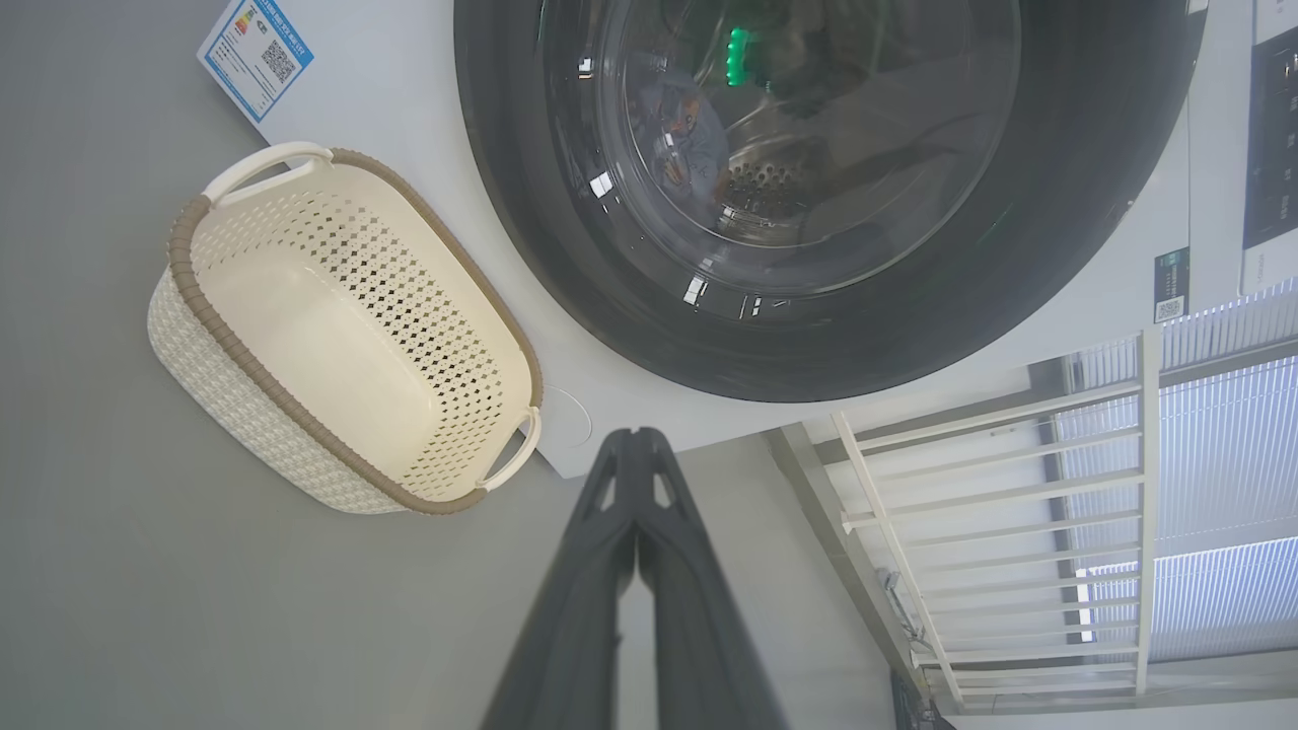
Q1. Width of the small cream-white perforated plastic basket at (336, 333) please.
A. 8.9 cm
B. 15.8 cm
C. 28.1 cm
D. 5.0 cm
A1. C. 28.1 cm

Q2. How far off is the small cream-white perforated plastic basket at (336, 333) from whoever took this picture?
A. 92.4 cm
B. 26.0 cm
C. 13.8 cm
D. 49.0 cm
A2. D. 49.0 cm

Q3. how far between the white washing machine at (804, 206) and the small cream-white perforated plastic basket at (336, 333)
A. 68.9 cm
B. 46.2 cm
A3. B. 46.2 cm

